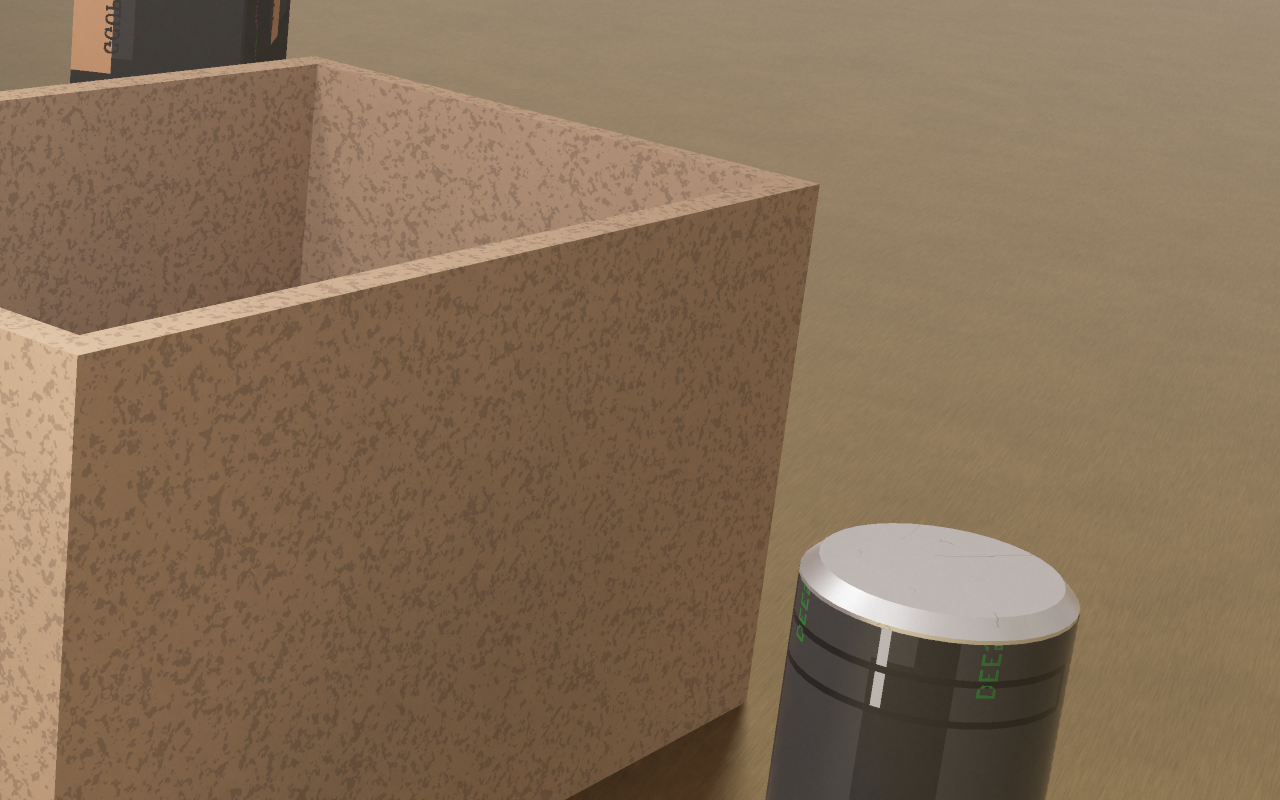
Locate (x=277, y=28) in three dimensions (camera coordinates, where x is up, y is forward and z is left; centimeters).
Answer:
(15.3, 102.8, 14.9)

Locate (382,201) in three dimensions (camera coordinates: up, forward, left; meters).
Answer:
(0.066, 0.831, 0.086)

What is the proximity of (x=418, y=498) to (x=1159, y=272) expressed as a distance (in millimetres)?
904

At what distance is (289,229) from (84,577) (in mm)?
336

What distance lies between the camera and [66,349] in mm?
508

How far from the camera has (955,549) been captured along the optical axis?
598mm

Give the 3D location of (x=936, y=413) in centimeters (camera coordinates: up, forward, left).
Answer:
(-0.6, 112.5, -13.3)

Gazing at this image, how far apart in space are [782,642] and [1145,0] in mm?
1927

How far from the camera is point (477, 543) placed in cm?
64.5

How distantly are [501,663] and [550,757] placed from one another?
0.156 feet

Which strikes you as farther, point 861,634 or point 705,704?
point 705,704

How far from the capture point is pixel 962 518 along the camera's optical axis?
0.992 m

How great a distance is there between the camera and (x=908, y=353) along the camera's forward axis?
1.215 m

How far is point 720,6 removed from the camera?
224.1 cm

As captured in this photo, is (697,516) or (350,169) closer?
(697,516)

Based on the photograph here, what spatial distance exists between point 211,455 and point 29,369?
5.0 cm

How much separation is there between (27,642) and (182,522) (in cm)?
4.2

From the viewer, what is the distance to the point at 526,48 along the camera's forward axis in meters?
1.912

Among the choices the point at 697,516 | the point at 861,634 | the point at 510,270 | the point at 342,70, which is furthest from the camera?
the point at 342,70

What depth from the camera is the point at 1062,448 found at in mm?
1097

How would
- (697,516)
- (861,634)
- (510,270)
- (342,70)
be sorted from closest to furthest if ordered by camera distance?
(861,634), (510,270), (697,516), (342,70)

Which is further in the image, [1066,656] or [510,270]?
[510,270]

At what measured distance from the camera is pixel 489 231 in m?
0.809
